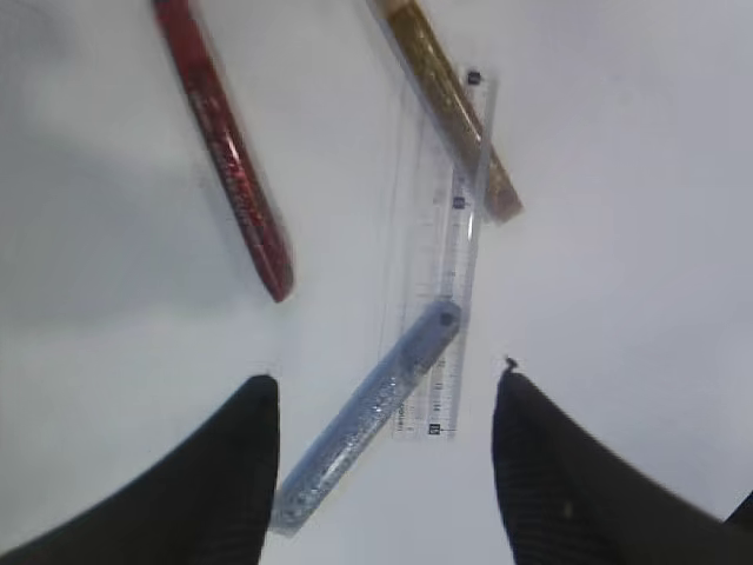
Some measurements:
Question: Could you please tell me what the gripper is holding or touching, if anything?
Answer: The gripper does not appear to be holding anything, as its two dark fingers are open.

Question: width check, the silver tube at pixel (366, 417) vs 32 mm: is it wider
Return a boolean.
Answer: False

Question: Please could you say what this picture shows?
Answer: It shows a clear ruler and three shiny, slender objects in red, gold and bluish grey on a pale surface, with two dark gripper fingers in the foreground.

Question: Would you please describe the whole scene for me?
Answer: A pale surface is seen from above, with a clear ruler and three shiny stick-like objects coloured dark red, brownish gold and bluish grey. The gold and bluish-grey ones lie across the ruler, while the red one lies apart on the left. Two dark gripper fingers reach in from the bottom of the view.

